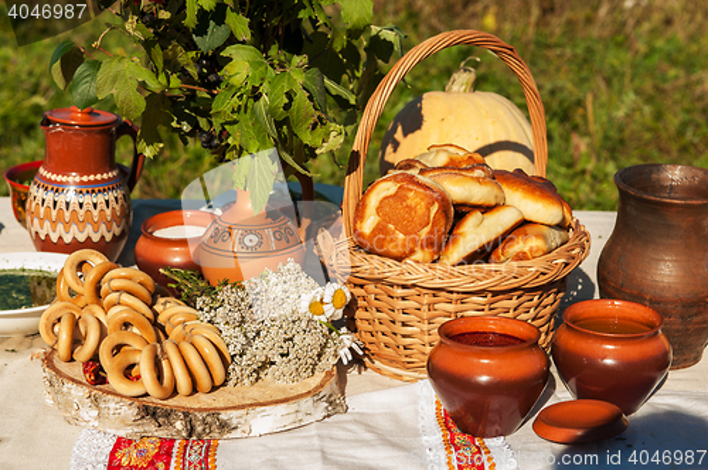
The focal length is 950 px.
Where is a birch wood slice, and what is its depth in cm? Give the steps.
Position in the image: (191, 408)
Edge pixels: (47, 399), (344, 411)
Apparent size = sqrt((344 - 47)^2 + (411 - 399)^2) = 297 px
Physical size ≈ 30.9 cm
Depth = focal length * physical size / apparent size = 950 * 30.9 / 297 = 98.8 cm
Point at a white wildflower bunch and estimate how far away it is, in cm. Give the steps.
Position in the image: (278, 326)
Edge pixels: (201, 319), (353, 337)
Apparent size = sqrt((353 - 201)^2 + (337 - 319)^2) = 153 px
Physical size ≈ 16.6 cm
Depth = focal length * physical size / apparent size = 950 * 16.6 / 153 = 103.1 cm
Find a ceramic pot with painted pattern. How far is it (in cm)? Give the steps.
Position in the image: (82, 183)
Edge pixels: (75, 249), (91, 108)
Apparent size = sqrt((91 - 75)^2 + (249 - 108)^2) = 142 px
Physical size ≈ 18.5 cm
Depth = focal length * physical size / apparent size = 950 * 18.5 / 142 = 123.8 cm
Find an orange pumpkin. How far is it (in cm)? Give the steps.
Position in the image: (460, 126)
Edge pixels: (390, 125), (530, 129)
Apparent size = sqrt((530 - 390)^2 + (129 - 125)^2) = 140 px
Physical size ≈ 21.1 cm
Depth = focal length * physical size / apparent size = 950 * 21.1 / 140 = 143.2 cm
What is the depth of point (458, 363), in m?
0.946
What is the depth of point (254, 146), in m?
1.044
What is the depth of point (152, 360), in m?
0.978
